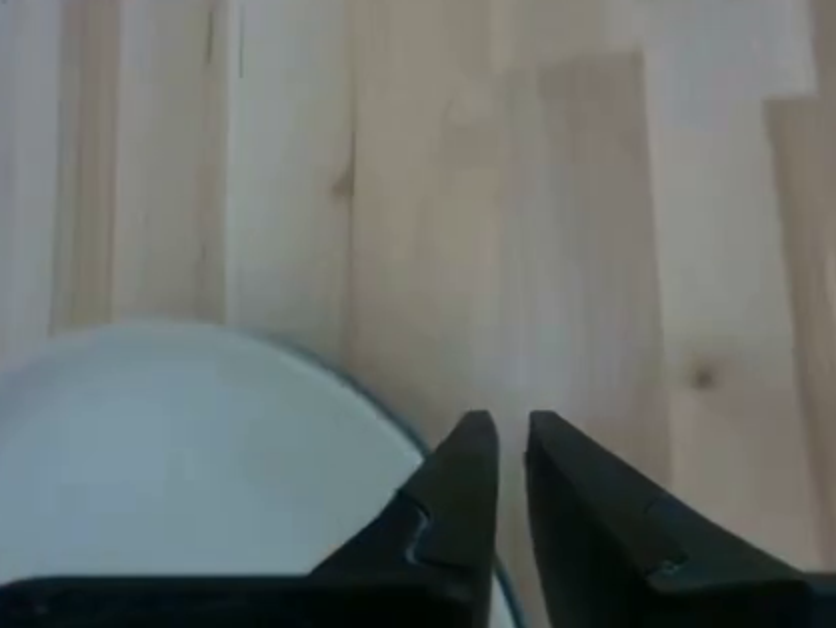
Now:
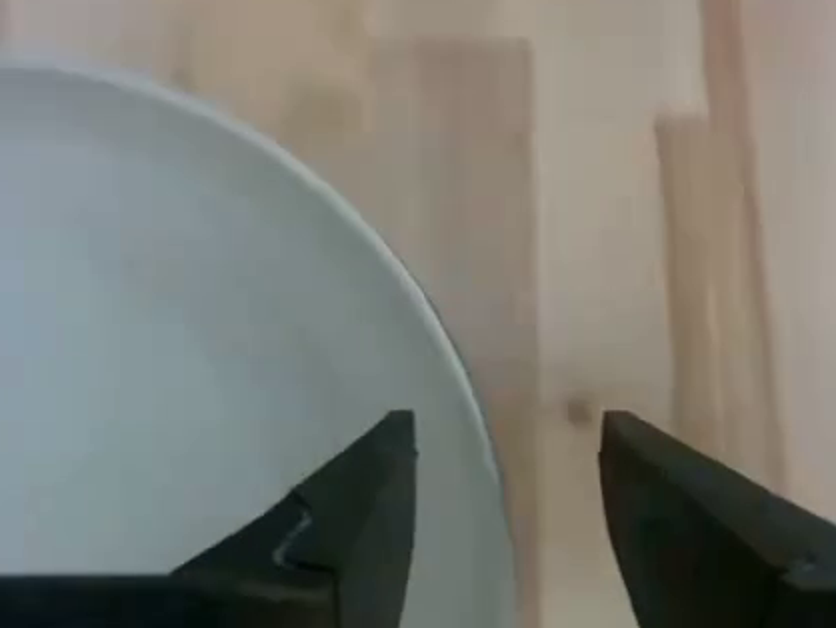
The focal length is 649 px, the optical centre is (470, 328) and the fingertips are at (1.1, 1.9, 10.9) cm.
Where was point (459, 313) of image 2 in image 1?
[591, 313]
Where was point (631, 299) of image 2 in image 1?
[750, 277]
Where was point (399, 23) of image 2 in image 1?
[524, 50]
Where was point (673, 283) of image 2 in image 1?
[790, 257]
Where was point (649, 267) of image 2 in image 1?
[765, 242]
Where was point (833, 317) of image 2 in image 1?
out of view
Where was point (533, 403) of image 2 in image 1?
[660, 380]
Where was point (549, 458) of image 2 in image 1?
[677, 426]
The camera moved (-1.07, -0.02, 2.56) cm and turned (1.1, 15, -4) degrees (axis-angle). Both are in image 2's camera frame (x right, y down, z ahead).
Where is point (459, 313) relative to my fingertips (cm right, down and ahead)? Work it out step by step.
Same point in image 1: (591, 313)
Lens distortion: small
With the camera's turn undone = (591, 313) rotated by (-1.1, -15, 4) degrees = (420, 328)
Disparity in x = 420 - 459 = -39 px
Pixels from centre = 420 - 470 = -50 px
Depth = (focal length * move right - pixels from centre * move ahead) / disparity = (649 * (-1.07) - (-50) * 2.56) / (-39) = (-694.43 - (-128)) / (-39) = -566.43 / (-39) = 14.5 cm
Right of the camera = (x - centre x) * depth / focal length = (459 - 470) * 14.5 / 649 = -0.2 cm
Down from the camera = (y - centre y) * depth / focal length = (313 - 328) * 14.5 / 649 = -0.3 cm
From the fingertips = (right, down, depth) - fingertips = (-0.2, -0.3, 14.5) - (1.1, 1.9, 10.9) = (-1.3, -2.2, 3.6) cm
Between the fingers? no
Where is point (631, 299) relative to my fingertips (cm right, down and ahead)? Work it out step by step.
Same point in image 1: (750, 277)
Lens distortion: small
With the camera's turn undone = (750, 277) rotated by (-1.1, -15, 4) degrees = (567, 305)
Disparity in x = 567 - 631 = -64 px
Pixels from centre = 567 - 470 = 97 px
Depth = (focal length * move right - pixels from centre * move ahead) / disparity = (649 * (-1.07) - 97 * 2.56) / (-64) = (-694.43 - 248.32) / (-64) = -942.75 / (-64) = 14.7 cm
Right of the camera = (x - centre x) * depth / focal length = (631 - 470) * 14.7 / 649 = 3.6 cm
Down from the camera = (y - centre y) * depth / focal length = (299 - 328) * 14.7 / 649 = -0.7 cm
From the fingertips = (right, down, depth) - fingertips = (3.6, -0.7, 14.7) - (1.1, 1.9, 10.9) = (2.5, -2.6, 3.8) cm
Between the fingers? no
